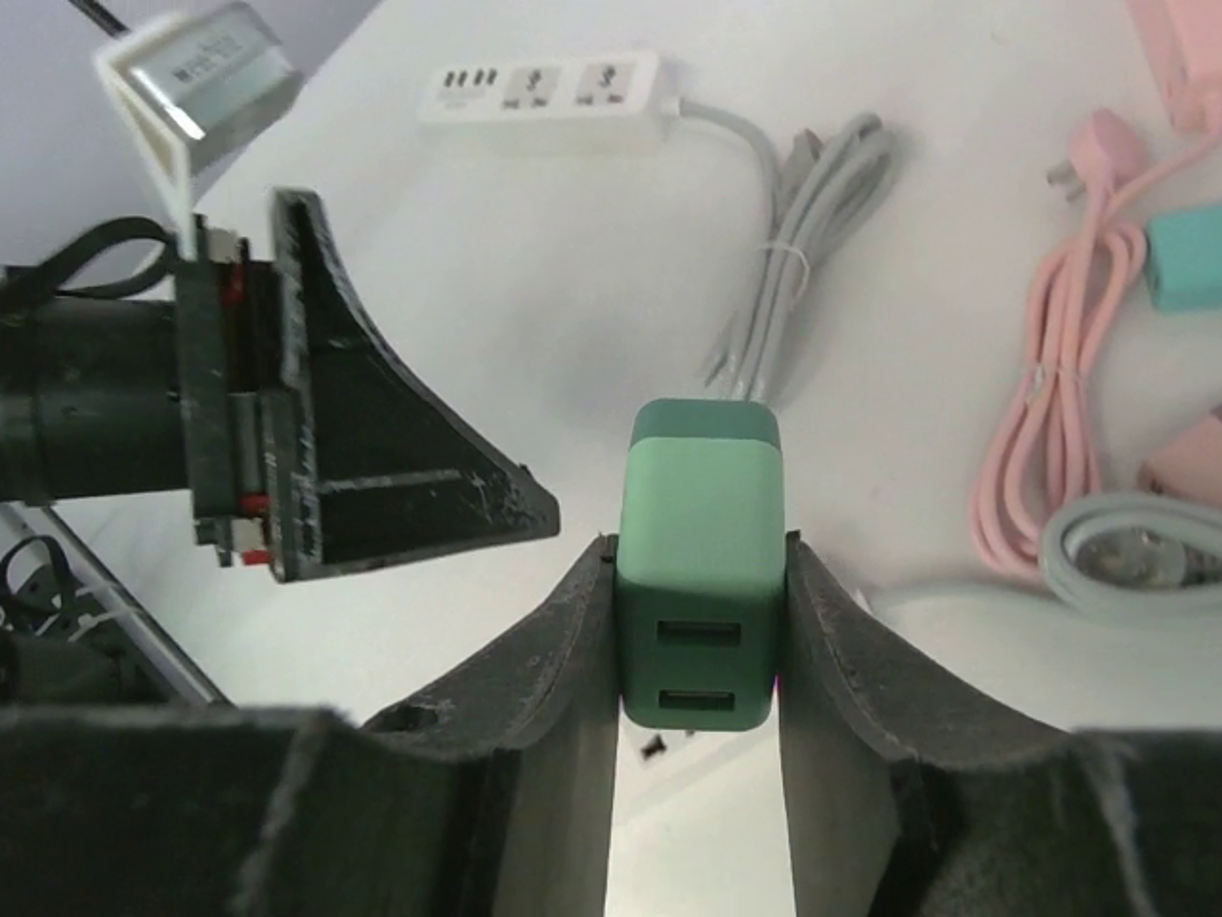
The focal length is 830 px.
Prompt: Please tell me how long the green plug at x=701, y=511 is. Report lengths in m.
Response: 0.06 m

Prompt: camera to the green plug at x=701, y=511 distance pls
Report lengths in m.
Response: 0.13 m

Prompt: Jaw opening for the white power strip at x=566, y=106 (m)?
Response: 0.06 m

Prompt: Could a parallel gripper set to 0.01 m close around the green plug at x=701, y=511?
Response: no

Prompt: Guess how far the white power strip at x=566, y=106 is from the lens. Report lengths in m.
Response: 0.48 m

